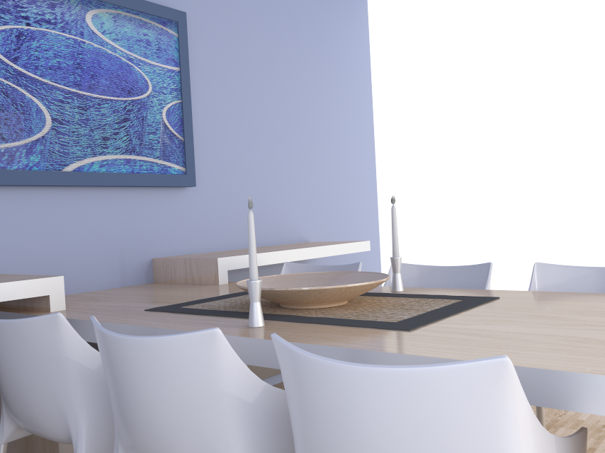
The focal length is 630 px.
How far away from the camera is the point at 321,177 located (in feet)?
13.9

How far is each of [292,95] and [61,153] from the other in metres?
1.76

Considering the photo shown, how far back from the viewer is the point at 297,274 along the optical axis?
2253mm

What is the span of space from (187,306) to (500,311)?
102cm

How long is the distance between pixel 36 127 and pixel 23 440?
1.24 metres

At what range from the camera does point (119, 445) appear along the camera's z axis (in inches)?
59.3

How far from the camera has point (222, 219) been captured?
350cm

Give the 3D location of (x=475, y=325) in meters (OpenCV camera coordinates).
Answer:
(0.42, 0.24, 1.53)

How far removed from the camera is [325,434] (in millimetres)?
1047

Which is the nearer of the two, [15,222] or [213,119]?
[15,222]

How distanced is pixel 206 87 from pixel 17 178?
1.26 metres

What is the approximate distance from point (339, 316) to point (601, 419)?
6.03 feet

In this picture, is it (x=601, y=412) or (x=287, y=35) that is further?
(x=287, y=35)

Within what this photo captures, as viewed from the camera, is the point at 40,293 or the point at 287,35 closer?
the point at 40,293

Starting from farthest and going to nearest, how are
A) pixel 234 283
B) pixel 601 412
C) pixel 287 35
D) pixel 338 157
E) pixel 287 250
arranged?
pixel 338 157 > pixel 287 35 > pixel 287 250 > pixel 234 283 > pixel 601 412

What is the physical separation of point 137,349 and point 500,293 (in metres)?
1.26

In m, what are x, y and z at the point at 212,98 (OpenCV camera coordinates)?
(-0.50, -0.71, 3.47)

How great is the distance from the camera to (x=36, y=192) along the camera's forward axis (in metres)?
2.63

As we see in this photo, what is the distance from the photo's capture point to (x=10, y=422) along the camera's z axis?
6.11 ft

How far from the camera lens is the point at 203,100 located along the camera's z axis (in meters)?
3.41

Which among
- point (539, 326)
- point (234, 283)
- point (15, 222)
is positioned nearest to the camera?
point (539, 326)

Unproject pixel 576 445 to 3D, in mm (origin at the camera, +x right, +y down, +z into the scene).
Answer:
(478, 383, 1107)

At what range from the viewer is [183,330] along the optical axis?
1.66m
